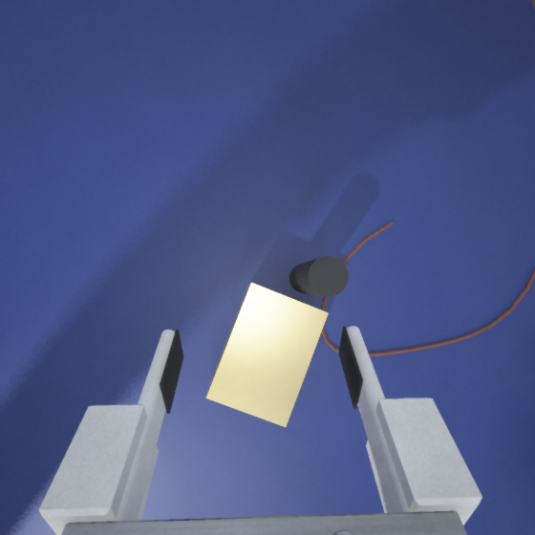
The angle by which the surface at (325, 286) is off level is 0°.
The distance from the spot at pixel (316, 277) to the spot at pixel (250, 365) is 8.5cm.
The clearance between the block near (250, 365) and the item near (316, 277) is 0.9cm.
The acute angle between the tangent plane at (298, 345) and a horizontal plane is 0°.
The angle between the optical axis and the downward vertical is 6°.
